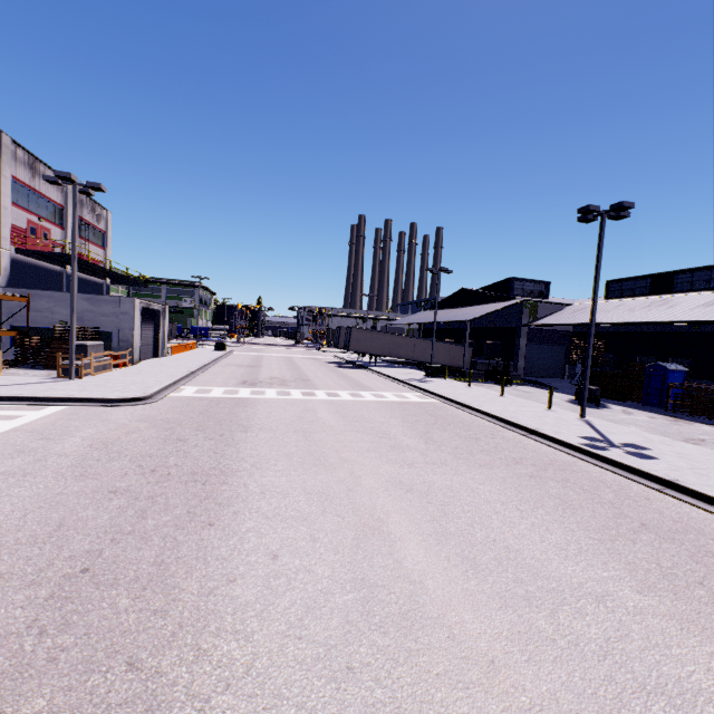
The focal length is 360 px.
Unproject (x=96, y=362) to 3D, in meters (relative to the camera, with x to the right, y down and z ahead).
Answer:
(-15.26, 0.29, 20.91)

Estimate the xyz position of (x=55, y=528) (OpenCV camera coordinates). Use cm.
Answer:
(-497, 282, 588)

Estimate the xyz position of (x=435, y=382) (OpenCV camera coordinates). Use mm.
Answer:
(6265, 2000, 28438)

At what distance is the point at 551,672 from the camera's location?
3867 mm

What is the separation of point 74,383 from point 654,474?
23.3 meters

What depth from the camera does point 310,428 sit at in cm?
1302

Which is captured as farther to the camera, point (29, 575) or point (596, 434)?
point (596, 434)

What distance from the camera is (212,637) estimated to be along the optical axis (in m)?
4.01

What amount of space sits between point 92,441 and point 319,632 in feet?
30.6

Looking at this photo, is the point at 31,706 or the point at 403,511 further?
the point at 403,511

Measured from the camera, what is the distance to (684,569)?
5.91 m

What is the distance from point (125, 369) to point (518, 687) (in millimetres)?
26087

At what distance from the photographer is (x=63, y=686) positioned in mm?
3371

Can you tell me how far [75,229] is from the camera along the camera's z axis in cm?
1773

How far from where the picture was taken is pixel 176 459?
30.3 feet

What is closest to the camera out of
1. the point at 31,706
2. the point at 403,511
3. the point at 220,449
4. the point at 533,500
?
the point at 31,706

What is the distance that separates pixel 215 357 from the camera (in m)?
37.1

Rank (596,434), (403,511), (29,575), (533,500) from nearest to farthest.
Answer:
(29,575) → (403,511) → (533,500) → (596,434)

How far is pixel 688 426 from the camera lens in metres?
17.7

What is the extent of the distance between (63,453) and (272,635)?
8.26 m

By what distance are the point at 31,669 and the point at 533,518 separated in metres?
7.84

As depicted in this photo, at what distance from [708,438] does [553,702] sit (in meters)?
17.6

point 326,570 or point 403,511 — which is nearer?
point 326,570
